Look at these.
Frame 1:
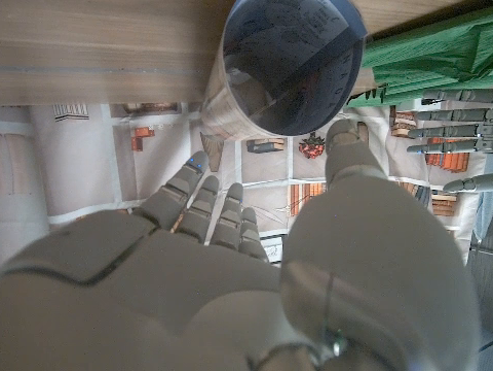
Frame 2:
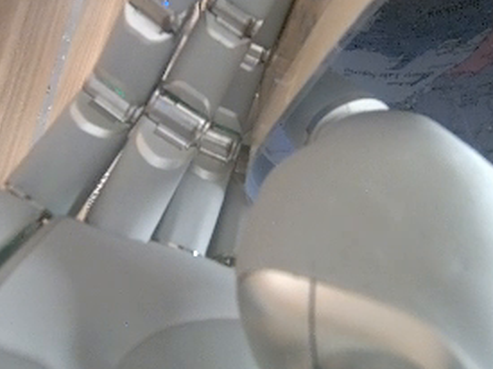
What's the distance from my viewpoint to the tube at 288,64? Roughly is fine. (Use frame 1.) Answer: approximately 29 cm
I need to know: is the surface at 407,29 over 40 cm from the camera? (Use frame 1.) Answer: no
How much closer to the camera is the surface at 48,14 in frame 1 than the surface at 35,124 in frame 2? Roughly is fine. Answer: 14 cm
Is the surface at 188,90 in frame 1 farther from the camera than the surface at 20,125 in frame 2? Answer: yes
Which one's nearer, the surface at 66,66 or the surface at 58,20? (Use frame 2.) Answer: the surface at 58,20
